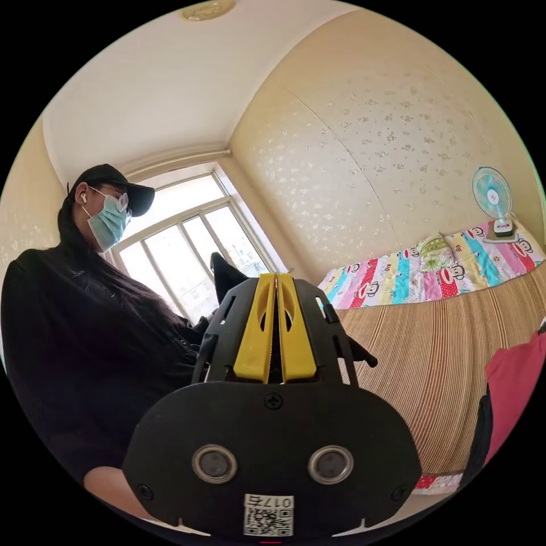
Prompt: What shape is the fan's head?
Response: The fan's head is round.

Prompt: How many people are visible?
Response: One person

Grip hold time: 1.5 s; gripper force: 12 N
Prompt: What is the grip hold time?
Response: The grip hold time is 1.5 s.

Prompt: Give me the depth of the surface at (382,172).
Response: The depth is 105.1 centimetres.

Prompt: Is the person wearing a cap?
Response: Yes, a black one

